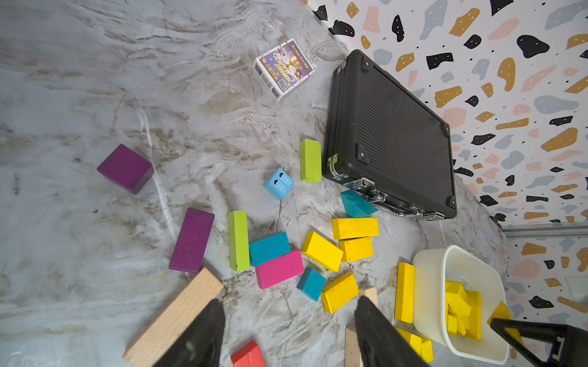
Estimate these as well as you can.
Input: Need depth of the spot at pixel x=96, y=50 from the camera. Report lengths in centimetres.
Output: 21.6
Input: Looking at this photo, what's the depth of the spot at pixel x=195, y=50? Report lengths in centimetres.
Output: 26.8
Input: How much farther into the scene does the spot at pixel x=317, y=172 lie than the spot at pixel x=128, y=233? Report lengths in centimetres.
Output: 11.0
